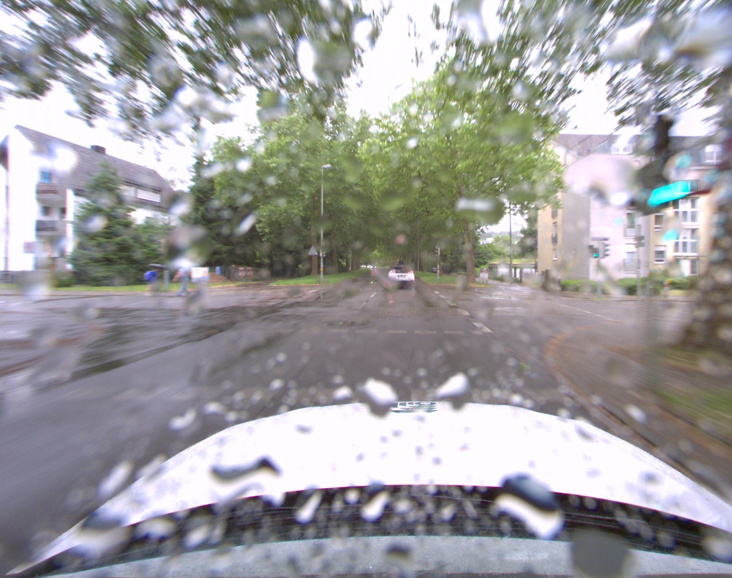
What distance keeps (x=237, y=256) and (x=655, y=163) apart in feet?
140

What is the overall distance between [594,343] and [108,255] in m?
31.8

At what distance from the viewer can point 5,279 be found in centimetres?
3235

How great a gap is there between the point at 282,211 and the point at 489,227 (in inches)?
736

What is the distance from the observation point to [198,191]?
1459 inches

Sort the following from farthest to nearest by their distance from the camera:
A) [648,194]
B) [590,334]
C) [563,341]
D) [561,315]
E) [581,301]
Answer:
1. [581,301]
2. [561,315]
3. [590,334]
4. [563,341]
5. [648,194]

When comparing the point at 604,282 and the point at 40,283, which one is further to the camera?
the point at 40,283

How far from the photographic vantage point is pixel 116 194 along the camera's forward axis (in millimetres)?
29210

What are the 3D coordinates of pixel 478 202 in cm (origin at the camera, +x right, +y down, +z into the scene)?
(905, -681, 2769)

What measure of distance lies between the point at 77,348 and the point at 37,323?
425cm

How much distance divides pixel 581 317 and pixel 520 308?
2281mm

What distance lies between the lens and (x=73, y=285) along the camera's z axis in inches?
1092

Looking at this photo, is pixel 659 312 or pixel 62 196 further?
pixel 62 196

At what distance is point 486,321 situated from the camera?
33.1 ft

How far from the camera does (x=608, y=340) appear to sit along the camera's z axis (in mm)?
7140

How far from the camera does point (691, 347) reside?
5354 mm

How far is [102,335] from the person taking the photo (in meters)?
9.12

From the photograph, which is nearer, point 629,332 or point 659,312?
point 659,312

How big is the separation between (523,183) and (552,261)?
64.4 ft

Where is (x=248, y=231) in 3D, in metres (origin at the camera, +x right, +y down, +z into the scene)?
(-14.32, -7.26, 46.70)

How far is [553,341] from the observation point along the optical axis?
7.54m

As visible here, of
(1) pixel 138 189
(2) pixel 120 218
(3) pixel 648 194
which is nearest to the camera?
(3) pixel 648 194

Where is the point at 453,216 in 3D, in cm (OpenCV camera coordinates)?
(867, -700, 3419)
